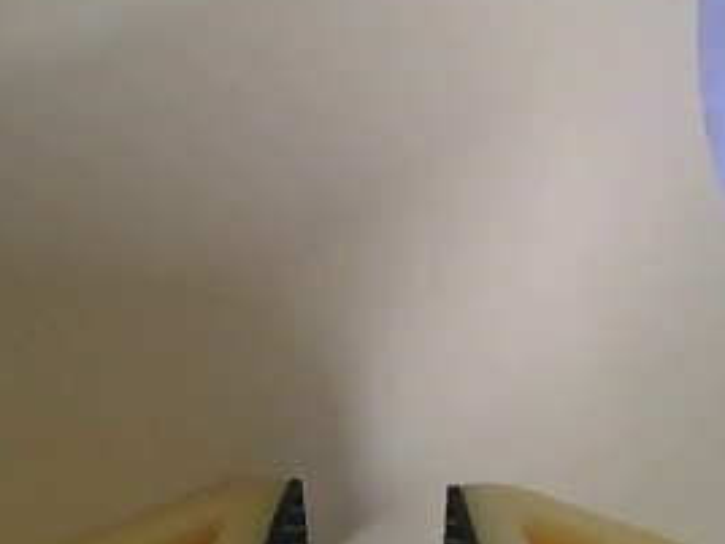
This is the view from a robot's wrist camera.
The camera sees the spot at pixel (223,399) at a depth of 0.092 m.
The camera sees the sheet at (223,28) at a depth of 0.086 m.
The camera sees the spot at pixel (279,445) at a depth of 0.097 m.
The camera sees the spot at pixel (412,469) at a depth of 0.106 m.
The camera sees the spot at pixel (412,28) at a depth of 0.097 m.
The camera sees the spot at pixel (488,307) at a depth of 0.108 m.
